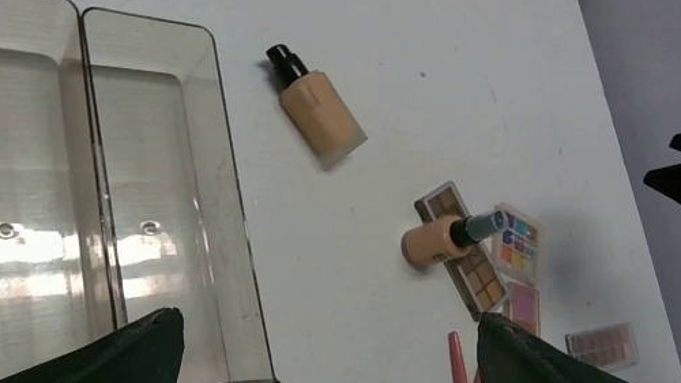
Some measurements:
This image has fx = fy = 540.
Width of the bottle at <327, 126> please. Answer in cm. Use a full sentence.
The bottle at <327, 126> is roughly 4.0 centimeters across.
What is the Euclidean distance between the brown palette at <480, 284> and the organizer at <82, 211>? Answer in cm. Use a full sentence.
The brown palette at <480, 284> and the organizer at <82, 211> are 35.0 centimeters apart.
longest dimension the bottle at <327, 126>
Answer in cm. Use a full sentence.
The object referred to as the bottle at <327, 126> is roughly 9.9 centimeters long.
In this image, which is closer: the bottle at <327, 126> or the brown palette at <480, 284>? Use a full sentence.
Comparing the bottle at <327, 126> and the brown palette at <480, 284>, the smaller distance from the camera belongs to the bottle.
